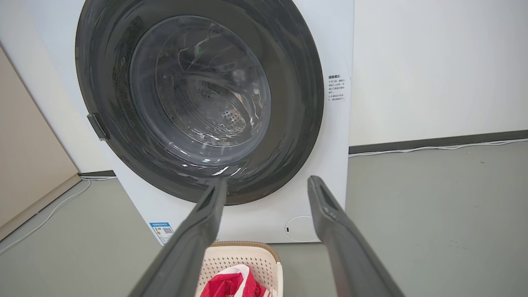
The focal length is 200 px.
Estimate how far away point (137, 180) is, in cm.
53.3
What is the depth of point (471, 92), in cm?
78.2
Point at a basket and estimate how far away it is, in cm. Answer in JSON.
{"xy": [228, 254], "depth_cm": 51.0}
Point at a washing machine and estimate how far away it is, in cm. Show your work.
Position in the image: (209, 93)
Endpoints: (90, 122), (348, 122)
Span in pixels = 348 - 90 = 258 px
Actual span: about 54.5 cm
Depth = focal length * actual span / span in pixels = 200 * 54.5 / 258 = 42.2 cm
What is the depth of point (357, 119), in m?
0.876
